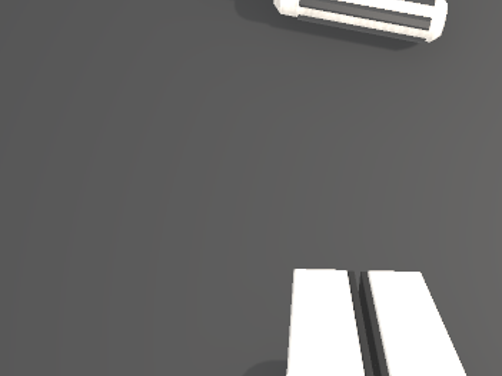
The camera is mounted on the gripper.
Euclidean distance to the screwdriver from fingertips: 15.1 cm
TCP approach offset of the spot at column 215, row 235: 11.6 cm
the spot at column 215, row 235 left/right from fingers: 3.4 cm to the left
